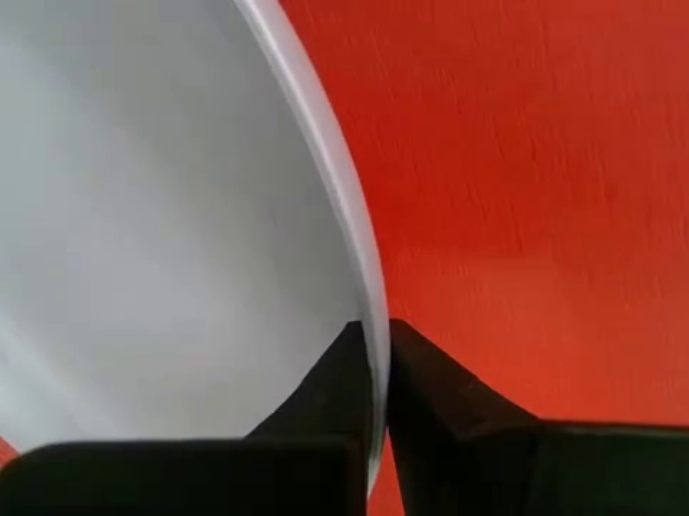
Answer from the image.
1. Next: depth of the spot at (19, 162) minus depth of the spot at (244, 149). Tell me briefly.
Something like 0.040 m.
2. Please determine how far apart the spot at (487, 287) and the spot at (395, 281) are. Tell me briefly.
Estimated: 0.030 m.
3. How far is the spot at (395, 281) from where the picture was taken? Tell me briefly.
About 0.161 m.
4. what is distance of the spot at (119, 254) to the camera
Tell me briefly.
0.165 m, roughly.
5. What's the camera's distance to the spot at (627, 76)? Answer in a sentence.
I'd say 0.124 m.
6. What's the straight distance from the spot at (19, 162) over to the spot at (450, 66)? Tell me briefly.
Around 0.153 m, point to point.
7. Give the 3D distance separating the spot at (119, 254) and the spot at (244, 149). Answer in a sentence.
I get 0.073 m.
8. i need the depth for the spot at (450, 66)
Tell me briefly.
Close to 0.135 m.
